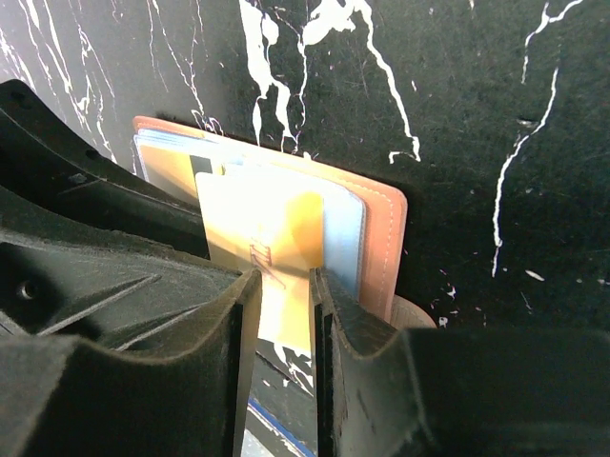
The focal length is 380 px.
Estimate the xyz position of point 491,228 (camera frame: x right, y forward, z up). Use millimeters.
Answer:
(49, 99, 1)

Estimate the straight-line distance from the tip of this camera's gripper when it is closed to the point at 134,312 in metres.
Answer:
0.063

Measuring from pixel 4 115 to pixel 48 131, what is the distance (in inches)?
0.57

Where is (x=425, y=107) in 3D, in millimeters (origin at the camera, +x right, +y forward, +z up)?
(31, 97, 33)

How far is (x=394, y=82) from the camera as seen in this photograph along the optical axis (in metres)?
0.100

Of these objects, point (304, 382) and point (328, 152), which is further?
point (304, 382)

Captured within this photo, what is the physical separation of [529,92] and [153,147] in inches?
6.06

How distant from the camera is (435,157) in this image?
10.2 cm

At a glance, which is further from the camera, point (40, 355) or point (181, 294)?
point (181, 294)

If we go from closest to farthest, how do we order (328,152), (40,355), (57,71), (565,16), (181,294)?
(40,355)
(565,16)
(328,152)
(181,294)
(57,71)

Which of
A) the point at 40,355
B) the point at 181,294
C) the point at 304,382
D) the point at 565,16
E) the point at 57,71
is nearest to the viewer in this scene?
the point at 40,355

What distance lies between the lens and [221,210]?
15.5 cm

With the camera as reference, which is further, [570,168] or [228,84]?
[228,84]

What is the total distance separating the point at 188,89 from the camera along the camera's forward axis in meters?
0.165

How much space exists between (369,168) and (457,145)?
0.029 meters

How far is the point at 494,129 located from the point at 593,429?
7.5 centimetres

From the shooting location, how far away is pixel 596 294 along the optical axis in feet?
0.291

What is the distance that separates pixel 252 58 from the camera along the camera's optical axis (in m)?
0.131

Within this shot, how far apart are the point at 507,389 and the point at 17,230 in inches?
5.50

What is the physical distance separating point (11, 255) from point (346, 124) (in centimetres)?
12.4

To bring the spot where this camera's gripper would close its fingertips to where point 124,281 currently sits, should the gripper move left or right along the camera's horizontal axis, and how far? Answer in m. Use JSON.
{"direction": "left", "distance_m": 0.061}

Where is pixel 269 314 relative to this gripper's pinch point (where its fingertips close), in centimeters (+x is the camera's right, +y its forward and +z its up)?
(-0.9, 2.6, -2.2)

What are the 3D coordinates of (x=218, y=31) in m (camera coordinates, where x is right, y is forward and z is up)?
(-0.032, 0.137, 0.074)

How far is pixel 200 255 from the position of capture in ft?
0.561

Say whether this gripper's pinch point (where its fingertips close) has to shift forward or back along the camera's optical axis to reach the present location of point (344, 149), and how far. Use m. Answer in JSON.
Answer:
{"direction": "back", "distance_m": 0.028}

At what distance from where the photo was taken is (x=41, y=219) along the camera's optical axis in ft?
0.412

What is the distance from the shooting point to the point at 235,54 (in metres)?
0.136
